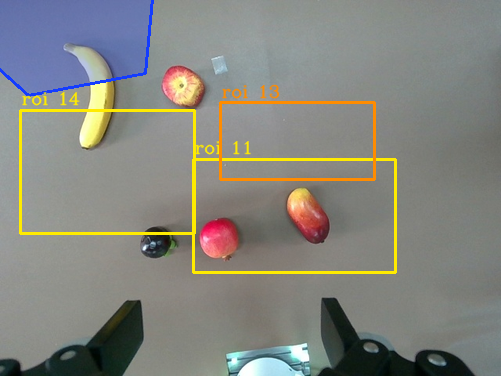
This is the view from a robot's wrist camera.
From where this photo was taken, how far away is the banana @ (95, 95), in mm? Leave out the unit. 556
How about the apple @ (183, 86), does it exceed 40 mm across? yep
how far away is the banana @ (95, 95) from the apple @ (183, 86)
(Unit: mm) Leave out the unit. 172
